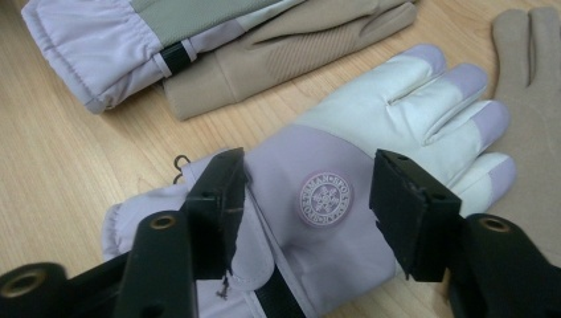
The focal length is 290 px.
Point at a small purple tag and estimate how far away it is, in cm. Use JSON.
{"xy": [326, 192], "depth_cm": 14.5}
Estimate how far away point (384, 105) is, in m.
0.161
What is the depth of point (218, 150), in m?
0.190
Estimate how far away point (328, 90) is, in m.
0.214
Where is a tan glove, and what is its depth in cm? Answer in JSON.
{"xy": [527, 36], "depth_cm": 22.2}
